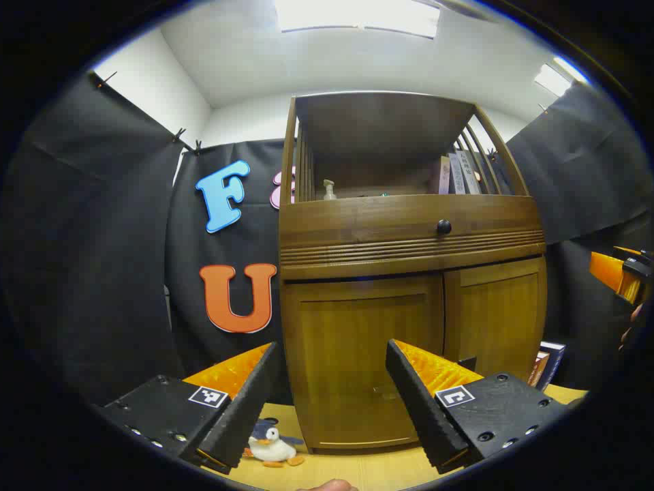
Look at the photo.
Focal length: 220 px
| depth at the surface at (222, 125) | 132.2 centimeters |
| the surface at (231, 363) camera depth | 10.1 centimeters |
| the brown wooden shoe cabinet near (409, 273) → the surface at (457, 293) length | 9.4 centimeters |
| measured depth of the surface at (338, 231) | 33.3 centimeters |
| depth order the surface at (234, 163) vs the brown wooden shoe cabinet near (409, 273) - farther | the surface at (234, 163) |
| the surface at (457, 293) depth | 29.9 centimeters |
